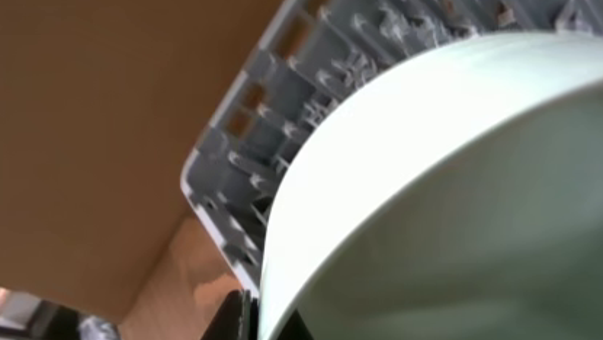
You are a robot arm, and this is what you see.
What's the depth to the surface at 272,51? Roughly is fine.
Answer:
0.47 metres, roughly.
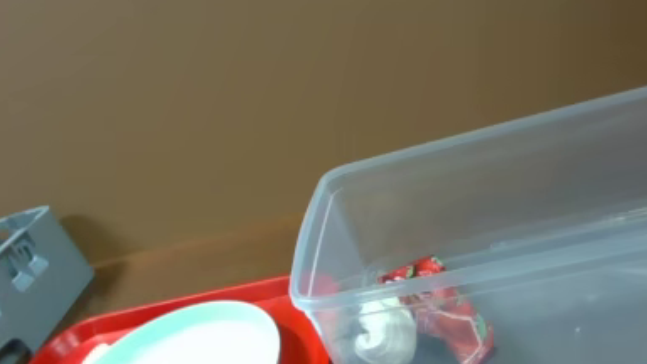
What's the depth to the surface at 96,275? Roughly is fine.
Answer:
0.67 metres, roughly.
